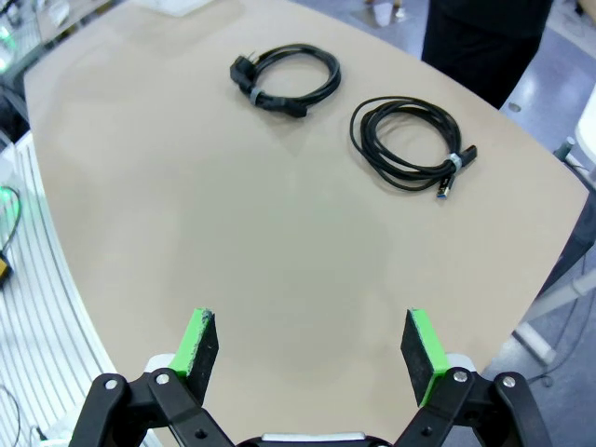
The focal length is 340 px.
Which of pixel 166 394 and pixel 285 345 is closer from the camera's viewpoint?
pixel 166 394

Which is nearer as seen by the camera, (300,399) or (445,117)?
(300,399)

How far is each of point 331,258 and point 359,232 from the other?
0.042 m

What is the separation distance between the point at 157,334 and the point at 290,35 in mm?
518

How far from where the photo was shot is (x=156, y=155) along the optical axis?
17.12 inches

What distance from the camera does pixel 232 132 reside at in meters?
0.435

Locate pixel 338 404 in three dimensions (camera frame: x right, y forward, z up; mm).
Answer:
(37, 282, -160)

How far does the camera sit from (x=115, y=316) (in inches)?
13.33

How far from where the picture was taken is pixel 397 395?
28.0cm

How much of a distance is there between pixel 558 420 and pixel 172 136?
1.561 metres

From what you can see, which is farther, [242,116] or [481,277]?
[242,116]

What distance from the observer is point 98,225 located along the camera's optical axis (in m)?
0.395

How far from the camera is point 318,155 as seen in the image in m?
0.403

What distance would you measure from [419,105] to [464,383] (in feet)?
1.321

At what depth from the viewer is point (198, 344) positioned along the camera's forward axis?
0.110 meters

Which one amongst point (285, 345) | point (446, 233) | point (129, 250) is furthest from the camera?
point (129, 250)

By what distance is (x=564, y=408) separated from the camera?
903 mm

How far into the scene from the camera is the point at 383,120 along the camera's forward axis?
0.418 metres

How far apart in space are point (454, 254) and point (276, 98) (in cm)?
29.3

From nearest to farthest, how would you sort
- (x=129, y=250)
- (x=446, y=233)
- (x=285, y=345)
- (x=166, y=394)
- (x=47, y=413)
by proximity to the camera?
(x=166, y=394) < (x=285, y=345) < (x=446, y=233) < (x=129, y=250) < (x=47, y=413)

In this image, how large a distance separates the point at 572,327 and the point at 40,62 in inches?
83.60

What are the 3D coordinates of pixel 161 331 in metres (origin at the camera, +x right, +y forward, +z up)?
(-0.146, 0.328, -0.105)

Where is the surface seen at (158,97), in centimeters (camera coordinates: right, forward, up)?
(-23.2, 49.4, 22.3)
